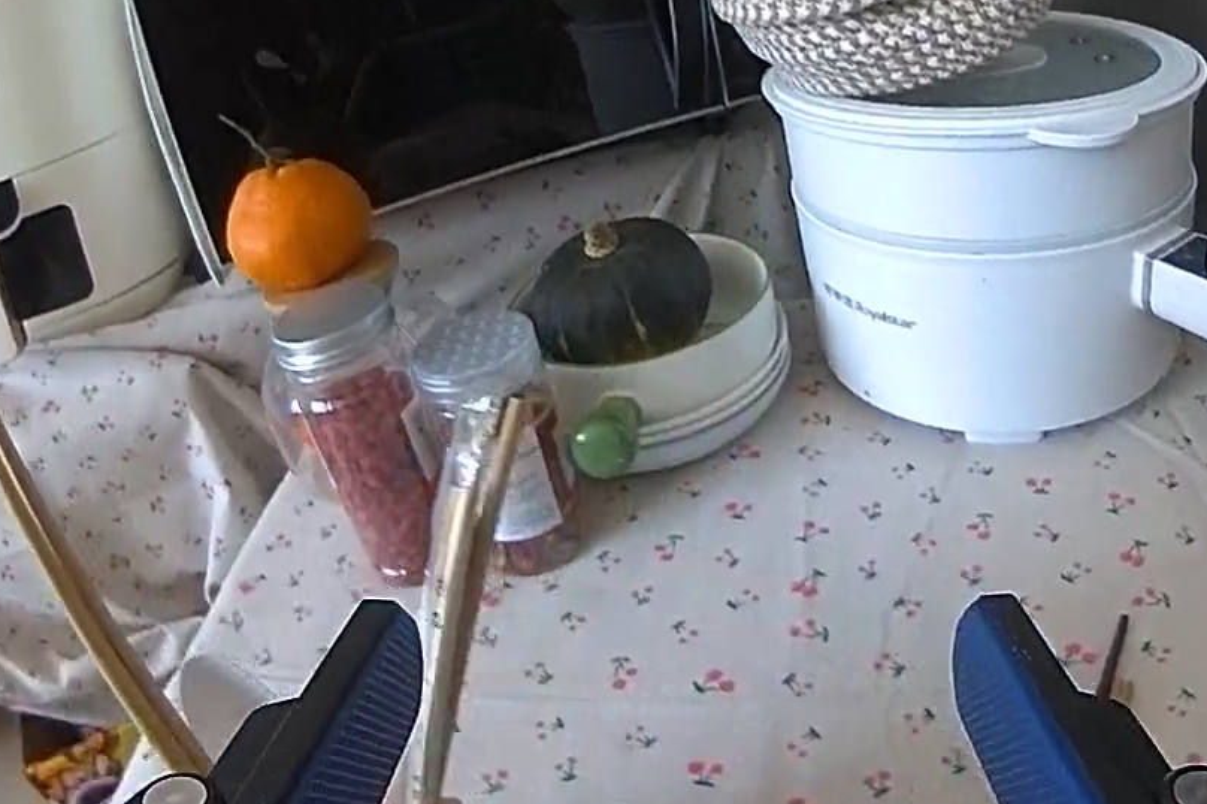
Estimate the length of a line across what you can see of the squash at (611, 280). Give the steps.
Real size: about 7.8 cm
Endpoints: (599, 221), (627, 360)
Size in the image = sqrt((627 - 599)^2 + (360 - 221)^2) = 142 px
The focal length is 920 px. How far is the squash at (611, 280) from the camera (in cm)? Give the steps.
Distance = focal length * real size / size in the image = 920 * 7.8 / 142 = 50.5 cm
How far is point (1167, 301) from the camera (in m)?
0.39
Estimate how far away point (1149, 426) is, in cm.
44.9
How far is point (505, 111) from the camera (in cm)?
59.4
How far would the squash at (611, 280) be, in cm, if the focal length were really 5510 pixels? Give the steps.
Distance = focal length * real size / size in the image = 5510 * 7.8 / 142 = 302.7 cm
